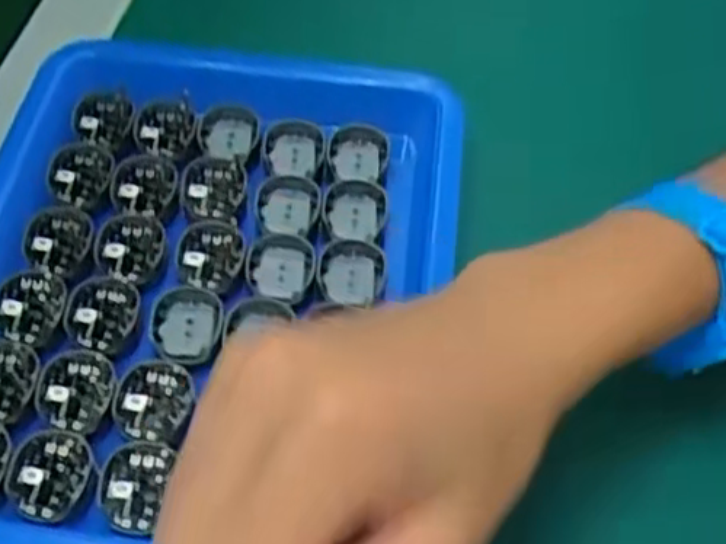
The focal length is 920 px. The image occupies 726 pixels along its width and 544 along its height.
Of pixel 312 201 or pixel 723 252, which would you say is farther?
pixel 312 201

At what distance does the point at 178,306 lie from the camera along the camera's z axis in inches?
12.79

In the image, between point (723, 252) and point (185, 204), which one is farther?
point (185, 204)

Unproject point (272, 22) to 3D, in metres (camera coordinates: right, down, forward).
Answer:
(-0.041, -0.114, 0.417)

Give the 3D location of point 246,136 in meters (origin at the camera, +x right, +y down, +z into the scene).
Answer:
(-0.047, -0.055, 0.373)

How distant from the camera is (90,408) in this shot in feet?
0.98

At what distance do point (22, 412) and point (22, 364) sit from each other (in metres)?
0.02

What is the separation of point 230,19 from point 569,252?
0.25 meters

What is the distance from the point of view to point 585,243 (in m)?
0.27

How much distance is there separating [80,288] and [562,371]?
17.7cm

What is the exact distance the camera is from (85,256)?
13.15 inches

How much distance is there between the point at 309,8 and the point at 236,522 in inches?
9.81

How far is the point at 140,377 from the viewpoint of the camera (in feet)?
1.01

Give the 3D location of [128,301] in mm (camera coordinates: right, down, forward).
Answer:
(-83, 11, 324)

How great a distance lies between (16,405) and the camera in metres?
0.30

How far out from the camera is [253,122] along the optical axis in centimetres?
37.6

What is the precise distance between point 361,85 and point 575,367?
0.17 m

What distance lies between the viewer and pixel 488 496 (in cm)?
20.9

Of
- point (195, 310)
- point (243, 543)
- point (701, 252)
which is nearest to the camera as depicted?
point (243, 543)

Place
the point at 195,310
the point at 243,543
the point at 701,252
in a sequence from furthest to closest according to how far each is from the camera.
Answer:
the point at 195,310, the point at 701,252, the point at 243,543

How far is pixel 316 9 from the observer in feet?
1.22

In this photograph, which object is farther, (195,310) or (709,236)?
(195,310)

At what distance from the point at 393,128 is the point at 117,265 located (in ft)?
0.41
